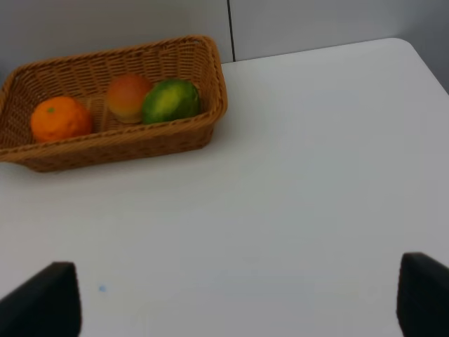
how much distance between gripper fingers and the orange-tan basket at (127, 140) ~38.0 cm.
